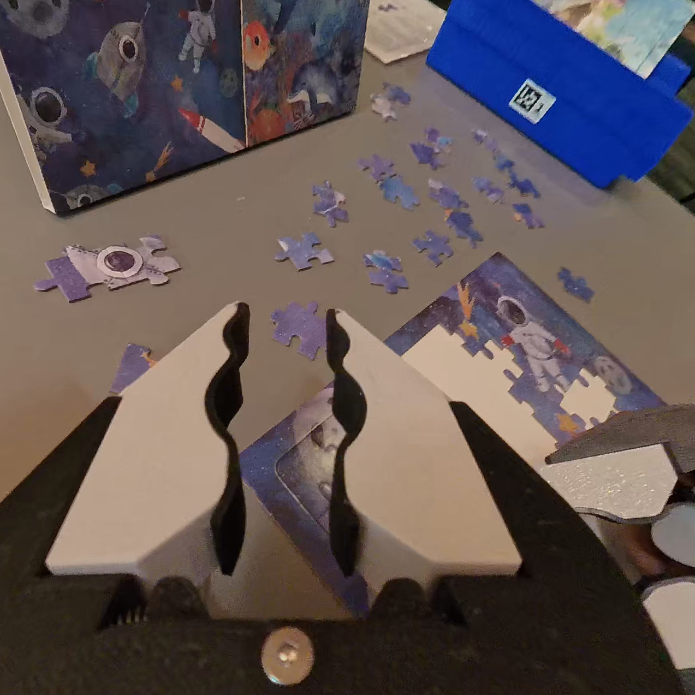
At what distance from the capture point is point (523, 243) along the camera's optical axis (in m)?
0.422

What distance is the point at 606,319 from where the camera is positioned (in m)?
0.410

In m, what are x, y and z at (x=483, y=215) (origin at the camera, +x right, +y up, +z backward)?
(0.118, 0.119, -0.420)

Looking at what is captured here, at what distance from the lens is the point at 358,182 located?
0.364 m

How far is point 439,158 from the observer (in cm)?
44.7

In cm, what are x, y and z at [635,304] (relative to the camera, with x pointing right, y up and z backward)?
(26.1, 4.0, -44.7)

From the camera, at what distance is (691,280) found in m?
0.535

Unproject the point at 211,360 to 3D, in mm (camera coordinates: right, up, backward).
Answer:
(-34, -3, -103)

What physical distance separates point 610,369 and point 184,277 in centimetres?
32.6

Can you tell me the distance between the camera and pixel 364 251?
0.320 m

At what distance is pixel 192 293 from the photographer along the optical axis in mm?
235

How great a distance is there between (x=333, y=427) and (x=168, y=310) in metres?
0.106

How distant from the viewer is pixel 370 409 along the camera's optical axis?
0.094m

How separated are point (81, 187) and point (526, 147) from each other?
503 millimetres

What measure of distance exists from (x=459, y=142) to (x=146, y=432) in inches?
19.15

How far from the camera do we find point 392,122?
44.5cm
